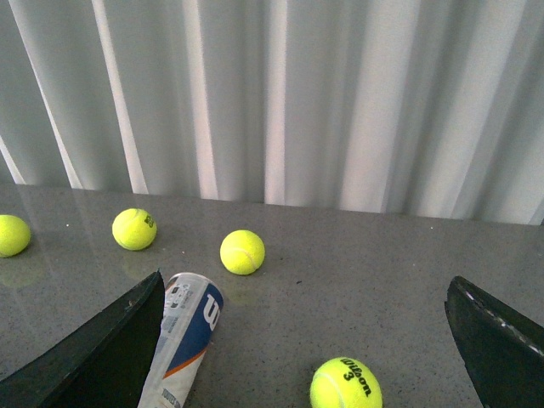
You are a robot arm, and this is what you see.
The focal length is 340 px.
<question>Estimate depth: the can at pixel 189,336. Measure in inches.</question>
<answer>13.8 in.</answer>
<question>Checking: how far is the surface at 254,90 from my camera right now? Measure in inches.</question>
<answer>24.6 in.</answer>
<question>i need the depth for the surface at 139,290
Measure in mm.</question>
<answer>89 mm.</answer>
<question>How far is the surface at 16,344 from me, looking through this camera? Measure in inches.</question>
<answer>16.1 in.</answer>
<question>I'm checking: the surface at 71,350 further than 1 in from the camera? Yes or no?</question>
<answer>Yes.</answer>
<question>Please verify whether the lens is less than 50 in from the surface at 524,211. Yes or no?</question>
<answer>Yes.</answer>
